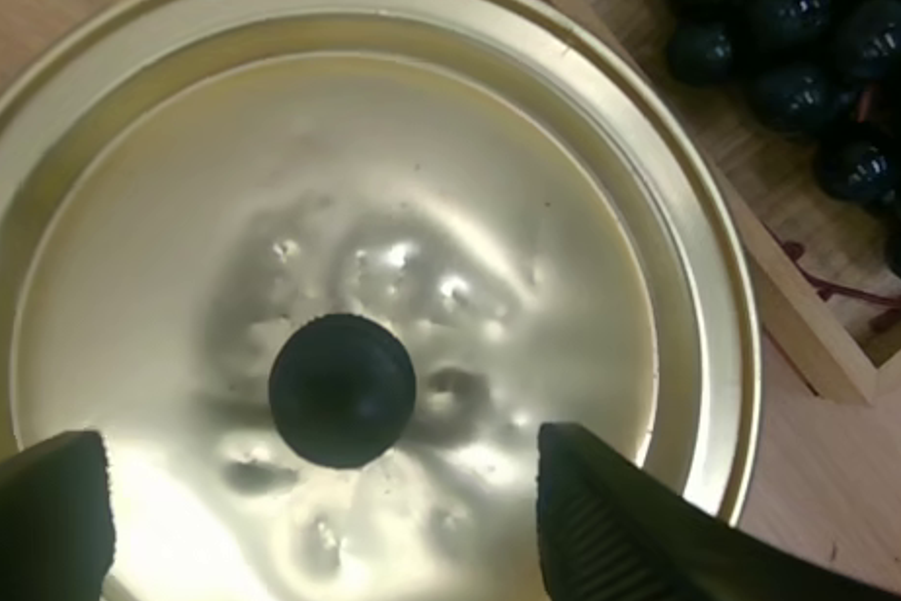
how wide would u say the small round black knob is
The width of the small round black knob is 2.4 cm.
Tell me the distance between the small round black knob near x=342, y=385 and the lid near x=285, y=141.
A straight line from the small round black knob near x=342, y=385 to the lid near x=285, y=141 would be 5.5 cm long.
